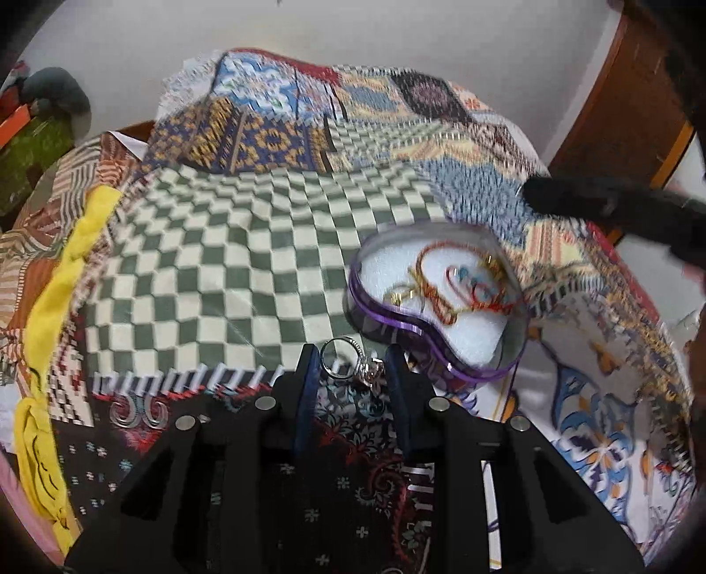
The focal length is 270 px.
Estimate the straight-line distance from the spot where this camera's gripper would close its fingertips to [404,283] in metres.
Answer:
0.046

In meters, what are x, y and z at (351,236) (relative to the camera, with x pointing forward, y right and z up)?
(0.181, -0.002, 0.032)

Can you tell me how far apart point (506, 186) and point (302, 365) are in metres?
0.267

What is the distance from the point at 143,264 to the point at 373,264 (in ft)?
0.448

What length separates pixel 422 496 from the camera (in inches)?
3.66

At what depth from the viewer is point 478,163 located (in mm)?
271

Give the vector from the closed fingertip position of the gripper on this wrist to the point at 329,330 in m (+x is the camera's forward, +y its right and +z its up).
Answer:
(0.017, -0.013, 0.009)

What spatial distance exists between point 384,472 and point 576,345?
135mm

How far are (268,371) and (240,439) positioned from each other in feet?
0.218

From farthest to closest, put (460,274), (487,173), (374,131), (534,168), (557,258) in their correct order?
(534,168) > (374,131) > (487,173) > (557,258) > (460,274)

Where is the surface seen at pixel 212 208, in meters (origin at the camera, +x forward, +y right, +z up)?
(0.159, -0.094, 0.051)

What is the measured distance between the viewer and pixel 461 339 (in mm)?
124

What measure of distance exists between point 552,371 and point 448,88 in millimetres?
682

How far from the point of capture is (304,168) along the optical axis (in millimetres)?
253

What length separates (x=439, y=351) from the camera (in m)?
0.116

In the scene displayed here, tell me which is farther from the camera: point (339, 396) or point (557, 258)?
point (557, 258)

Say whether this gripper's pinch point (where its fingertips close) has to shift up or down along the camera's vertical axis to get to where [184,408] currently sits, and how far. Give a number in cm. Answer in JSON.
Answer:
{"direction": "down", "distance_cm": 2.5}

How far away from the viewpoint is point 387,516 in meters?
0.088

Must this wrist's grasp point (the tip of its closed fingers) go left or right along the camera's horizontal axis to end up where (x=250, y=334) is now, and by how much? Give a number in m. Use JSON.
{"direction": "left", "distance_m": 0.053}

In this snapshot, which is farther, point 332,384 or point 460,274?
point 460,274

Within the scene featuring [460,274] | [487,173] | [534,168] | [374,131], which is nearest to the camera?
[460,274]

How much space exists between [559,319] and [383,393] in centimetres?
12.4

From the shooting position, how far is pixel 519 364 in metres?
0.134

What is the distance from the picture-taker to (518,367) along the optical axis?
0.436ft

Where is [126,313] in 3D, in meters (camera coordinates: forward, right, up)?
(0.112, -0.128, -0.016)

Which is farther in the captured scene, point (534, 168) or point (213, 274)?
point (534, 168)

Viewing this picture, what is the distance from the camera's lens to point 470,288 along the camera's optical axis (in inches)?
5.68
